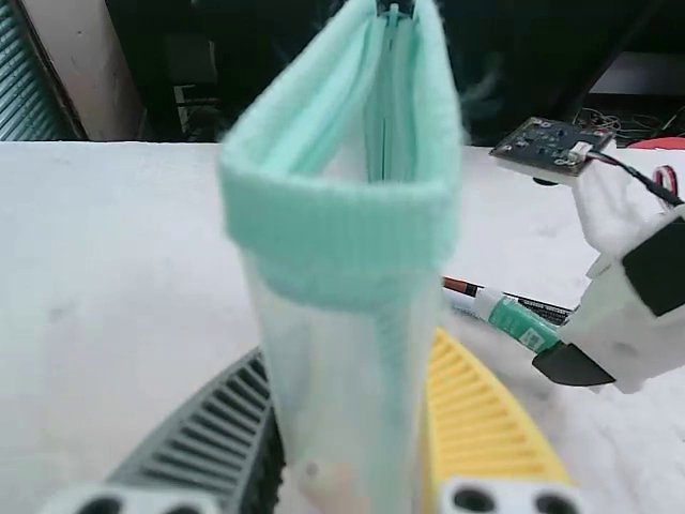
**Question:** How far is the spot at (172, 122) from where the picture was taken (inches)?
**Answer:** ~61.0 in

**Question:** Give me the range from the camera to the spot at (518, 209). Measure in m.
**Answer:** ~0.407 m

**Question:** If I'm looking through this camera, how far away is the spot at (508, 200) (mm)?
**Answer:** ~416 mm

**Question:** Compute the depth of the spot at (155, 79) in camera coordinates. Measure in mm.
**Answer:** ~1446 mm

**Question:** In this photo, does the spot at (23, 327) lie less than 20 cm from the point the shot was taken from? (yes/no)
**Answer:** no

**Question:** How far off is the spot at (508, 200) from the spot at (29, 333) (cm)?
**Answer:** ~37.1 cm

